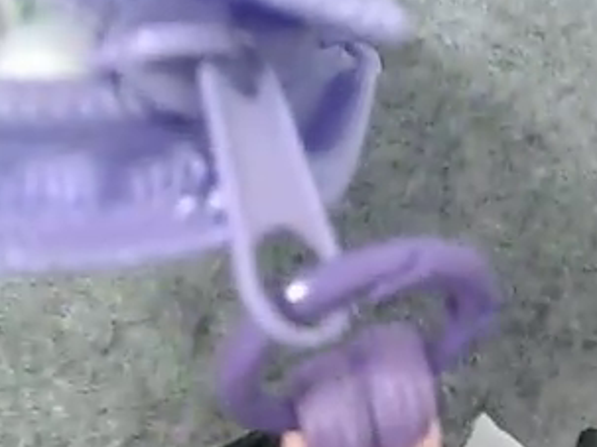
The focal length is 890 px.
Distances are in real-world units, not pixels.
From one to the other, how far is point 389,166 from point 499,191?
1.16 inches

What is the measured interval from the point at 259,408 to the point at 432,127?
5.36 inches

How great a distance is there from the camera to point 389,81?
244mm

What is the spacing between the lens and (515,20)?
0.248 meters

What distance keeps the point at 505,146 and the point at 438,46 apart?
36 millimetres

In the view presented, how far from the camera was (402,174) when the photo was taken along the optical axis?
23.1cm

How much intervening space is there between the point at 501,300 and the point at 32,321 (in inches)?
4.53

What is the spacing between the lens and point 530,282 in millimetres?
213

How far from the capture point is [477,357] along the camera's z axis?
0.675 feet

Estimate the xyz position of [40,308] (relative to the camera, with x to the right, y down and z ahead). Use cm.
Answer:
(-6.3, 2.1, 22.5)

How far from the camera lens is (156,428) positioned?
0.208 meters

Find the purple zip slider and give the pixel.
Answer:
(263, 209)

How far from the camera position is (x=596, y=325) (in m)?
0.206

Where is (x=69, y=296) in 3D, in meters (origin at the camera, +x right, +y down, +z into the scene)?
(-0.057, 0.018, 0.226)

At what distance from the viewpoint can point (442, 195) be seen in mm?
226

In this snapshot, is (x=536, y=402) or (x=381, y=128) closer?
(x=536, y=402)
